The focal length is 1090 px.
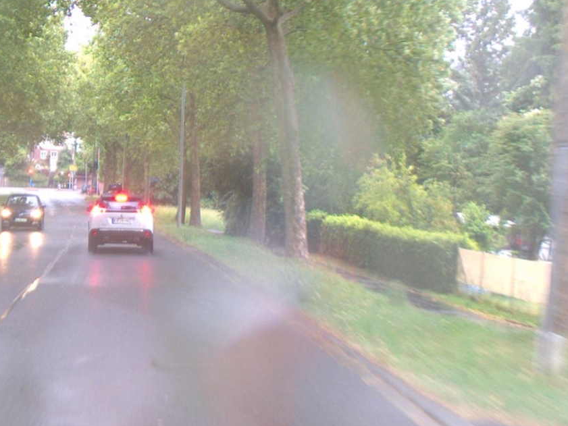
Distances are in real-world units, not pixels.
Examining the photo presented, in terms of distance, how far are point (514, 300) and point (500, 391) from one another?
22590 millimetres

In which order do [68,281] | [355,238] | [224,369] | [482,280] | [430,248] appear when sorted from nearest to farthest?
1. [224,369]
2. [68,281]
3. [482,280]
4. [430,248]
5. [355,238]

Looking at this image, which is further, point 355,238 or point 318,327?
point 355,238

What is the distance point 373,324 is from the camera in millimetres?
12087

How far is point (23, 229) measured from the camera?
149 ft

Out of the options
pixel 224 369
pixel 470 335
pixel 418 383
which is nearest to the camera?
pixel 418 383

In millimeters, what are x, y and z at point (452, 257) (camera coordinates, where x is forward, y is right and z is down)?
(35627, 5328, 1347)

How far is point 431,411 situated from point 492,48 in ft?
231

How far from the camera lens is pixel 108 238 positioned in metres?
28.7

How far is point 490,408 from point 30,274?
42.2ft

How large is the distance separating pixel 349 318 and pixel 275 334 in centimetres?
106

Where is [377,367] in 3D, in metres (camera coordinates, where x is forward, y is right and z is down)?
(9.93, 0.82, 1.32)

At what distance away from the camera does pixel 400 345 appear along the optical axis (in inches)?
415

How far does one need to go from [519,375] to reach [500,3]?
6818 centimetres

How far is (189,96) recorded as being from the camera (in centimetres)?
5524

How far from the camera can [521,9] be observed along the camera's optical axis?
68.3 metres

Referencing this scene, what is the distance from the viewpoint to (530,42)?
65.3 metres

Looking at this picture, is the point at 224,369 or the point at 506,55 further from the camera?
the point at 506,55

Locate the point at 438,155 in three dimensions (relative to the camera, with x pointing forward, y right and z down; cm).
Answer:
(6832, 939, -338)

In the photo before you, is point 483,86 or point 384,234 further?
point 483,86

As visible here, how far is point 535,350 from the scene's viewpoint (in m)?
10.3

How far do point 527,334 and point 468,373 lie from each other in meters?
2.31

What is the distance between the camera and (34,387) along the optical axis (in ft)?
27.3
